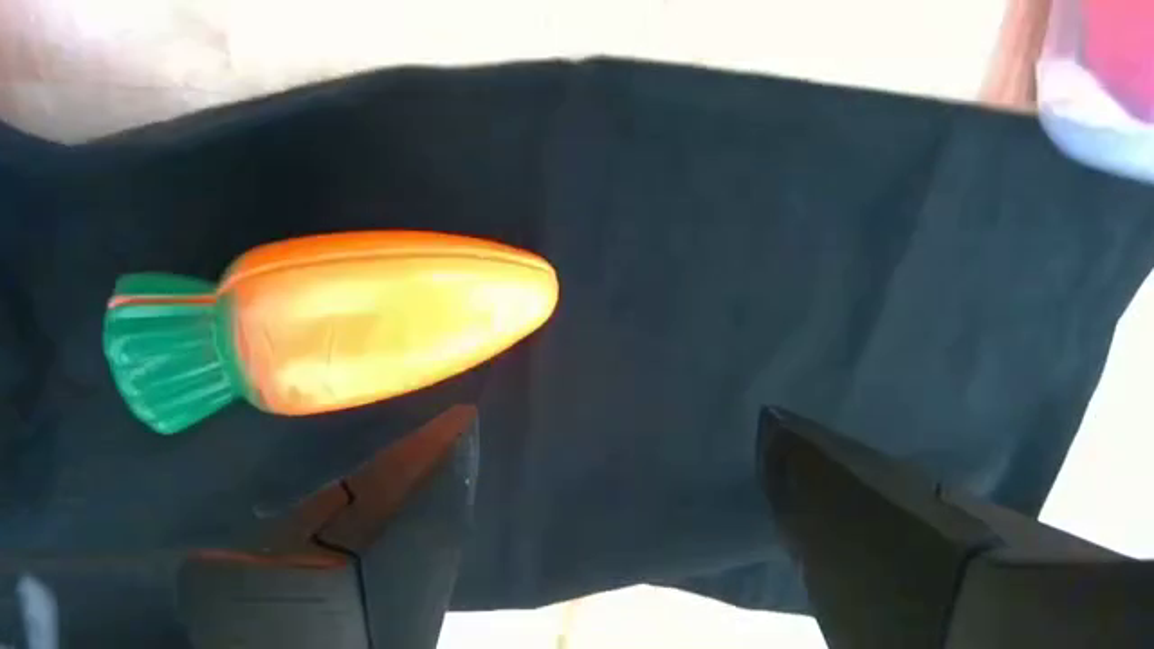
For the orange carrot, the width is 3.7cm.
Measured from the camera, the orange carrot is 11.7cm away.
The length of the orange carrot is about 9.1cm.
